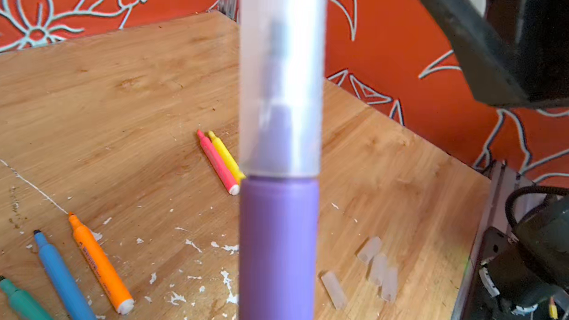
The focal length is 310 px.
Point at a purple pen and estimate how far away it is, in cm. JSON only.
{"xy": [283, 0], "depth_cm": 4.7}
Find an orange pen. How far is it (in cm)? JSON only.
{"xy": [97, 259], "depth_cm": 29.7}
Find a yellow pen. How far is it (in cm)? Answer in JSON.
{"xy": [225, 154], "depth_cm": 42.9}
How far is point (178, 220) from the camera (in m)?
0.361
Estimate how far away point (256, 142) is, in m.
0.051
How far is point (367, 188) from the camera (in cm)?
47.4
